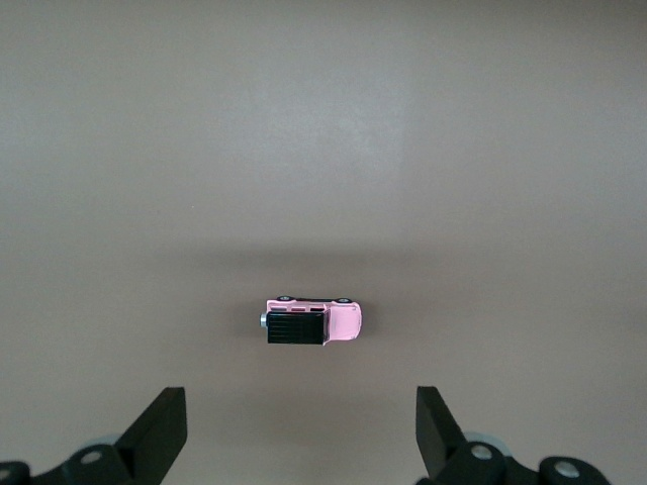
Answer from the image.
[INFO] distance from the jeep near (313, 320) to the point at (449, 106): 12.6in.
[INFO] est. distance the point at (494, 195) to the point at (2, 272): 26.3in.
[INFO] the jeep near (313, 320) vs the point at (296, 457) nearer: The jeep near (313, 320).
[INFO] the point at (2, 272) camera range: 20.7in.
